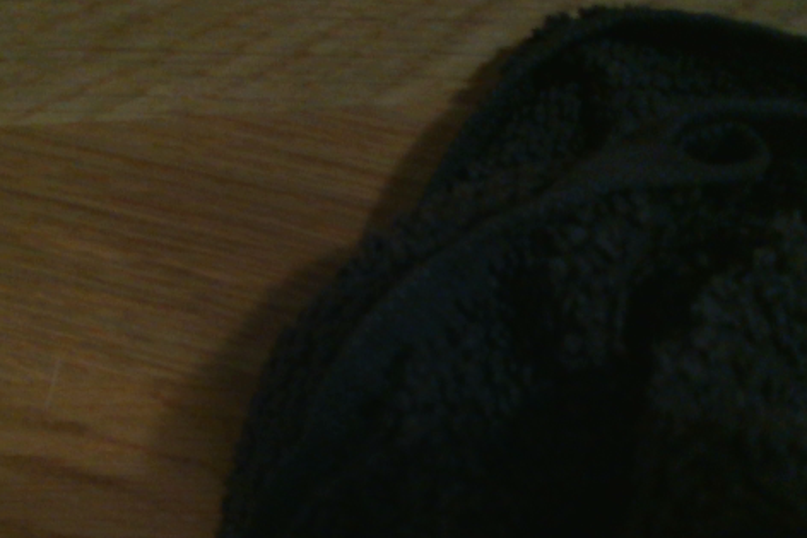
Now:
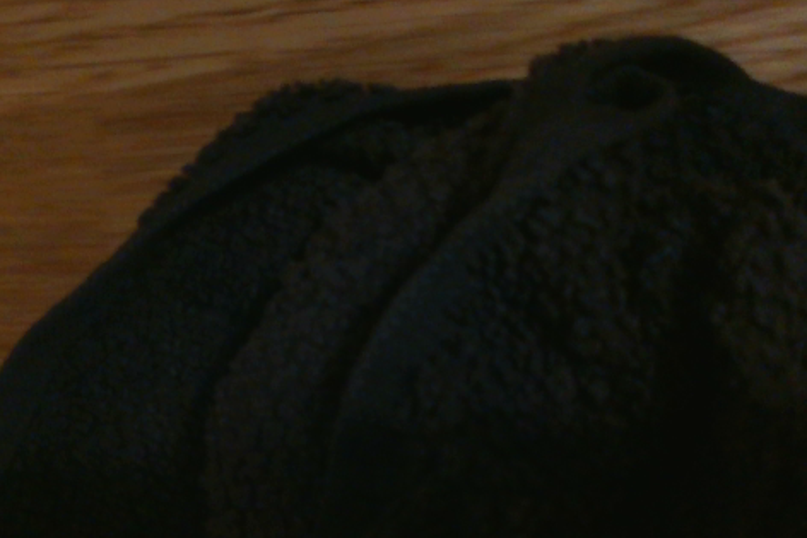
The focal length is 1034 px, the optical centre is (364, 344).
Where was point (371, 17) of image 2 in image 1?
out of view
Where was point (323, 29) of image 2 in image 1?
out of view
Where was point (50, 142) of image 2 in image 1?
out of view
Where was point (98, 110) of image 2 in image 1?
out of view
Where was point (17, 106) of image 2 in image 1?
out of view
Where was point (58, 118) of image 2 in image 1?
out of view
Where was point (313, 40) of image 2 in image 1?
out of view
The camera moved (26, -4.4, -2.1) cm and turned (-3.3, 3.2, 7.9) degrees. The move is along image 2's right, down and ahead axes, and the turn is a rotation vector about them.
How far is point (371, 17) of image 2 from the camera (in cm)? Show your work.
In image 1: out of view, so can't triangulate
Depth ≈ 18.9 cm
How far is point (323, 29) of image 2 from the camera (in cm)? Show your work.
In image 1: out of view, so can't triangulate
Depth ≈ 19.0 cm
